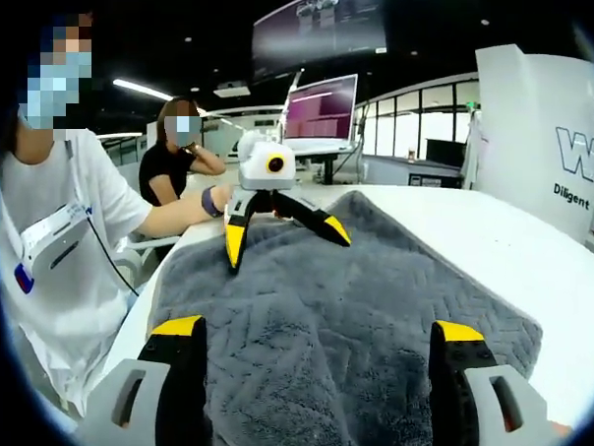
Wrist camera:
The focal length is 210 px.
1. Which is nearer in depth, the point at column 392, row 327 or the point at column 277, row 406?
the point at column 277, row 406
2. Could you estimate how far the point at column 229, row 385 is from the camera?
0.100 meters
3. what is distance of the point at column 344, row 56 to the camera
0.470 meters
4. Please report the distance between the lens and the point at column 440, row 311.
0.149 meters
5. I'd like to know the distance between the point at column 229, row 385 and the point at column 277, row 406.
0.034 meters
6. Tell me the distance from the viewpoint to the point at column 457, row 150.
2.582 meters
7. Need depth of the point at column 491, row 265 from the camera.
0.208 meters
